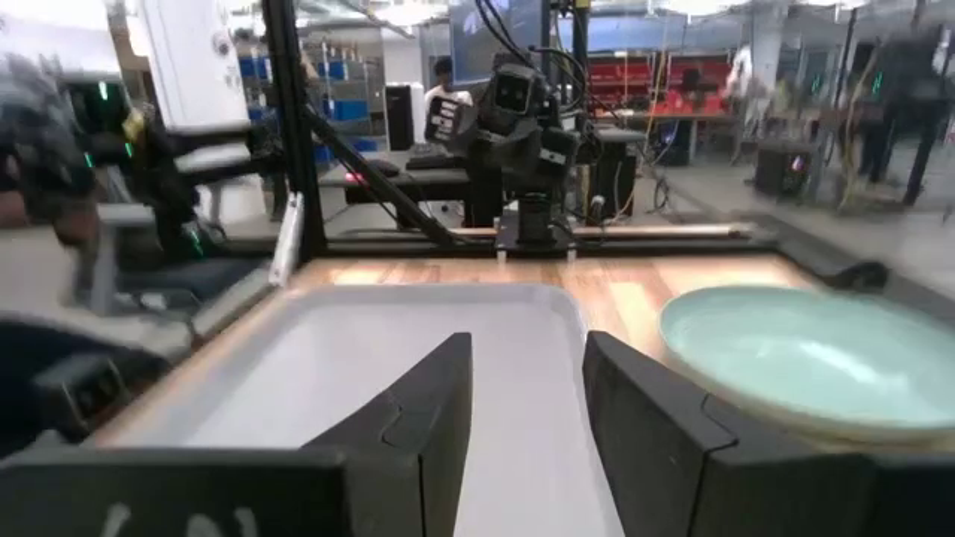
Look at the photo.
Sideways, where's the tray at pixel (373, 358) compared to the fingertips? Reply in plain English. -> Roughly 120 mm left for the tray at pixel (373, 358).
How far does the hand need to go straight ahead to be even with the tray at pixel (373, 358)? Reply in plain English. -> Approx. 318 mm.
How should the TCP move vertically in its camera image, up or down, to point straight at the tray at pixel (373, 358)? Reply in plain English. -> Nudge it down.
